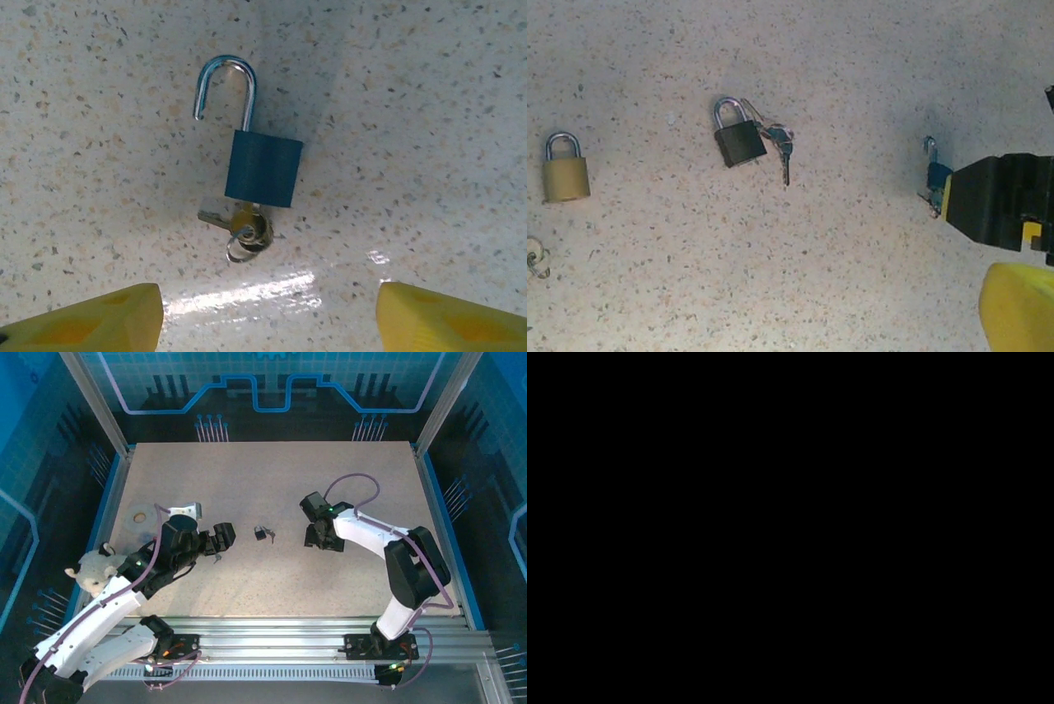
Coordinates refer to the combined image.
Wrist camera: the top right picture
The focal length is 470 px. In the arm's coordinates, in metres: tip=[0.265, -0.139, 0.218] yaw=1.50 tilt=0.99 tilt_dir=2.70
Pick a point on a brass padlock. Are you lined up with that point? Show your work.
Brass padlock: at (565, 173)
Where the gripper would land if it went straight down: (567, 307)
Offset right in the picture ≈ -0.013 m
Offset up in the picture ≈ 0.073 m
Picture right, in the arm's axes = (cos(yaw), sin(yaw)) = (cos(1.50), sin(1.50)) = (0.071, 0.997)
Picture up, in the arm's axes = (-sin(yaw), cos(yaw)) = (-0.997, 0.071)
Move = offset right × picture right + offset up × picture up = -0.013 × (0.071, 0.997) + 0.073 × (-0.997, 0.071) = (-0.074, -0.008) m
New position = tip + move = (0.265, -0.139) + (-0.074, -0.008) = (0.191, -0.147) m
Length of the move = √((-0.074)² + (-0.008)²) = 0.074 m
Lined up (within 0.02 m)? 0.074 ≥ 0.02, so no
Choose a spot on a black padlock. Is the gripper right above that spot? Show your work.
Black padlock: at (740, 142)
Where the gripper would land if it went straight down: (567, 307)
Offset right in the picture ≈ 0.100 m
Offset up in the picture ≈ 0.113 m
Picture right, in the arm's axes = (cos(yaw), sin(yaw)) = (cos(1.50), sin(1.50)) = (0.071, 0.997)
Picture up, in the arm's axes = (-sin(yaw), cos(yaw)) = (-0.997, 0.071)
Move = offset right × picture right + offset up × picture up = 0.100 × (0.071, 0.997) + 0.113 × (-0.997, 0.071) = (-0.106, 0.108) m
New position = tip + move = (0.265, -0.139) + (-0.106, 0.108) = (0.159, -0.031) m
Length of the move = √((-0.106)² + 0.108²) = 0.151 m
Lined up (within 0.02 m)? 0.151 ≥ 0.02, so no
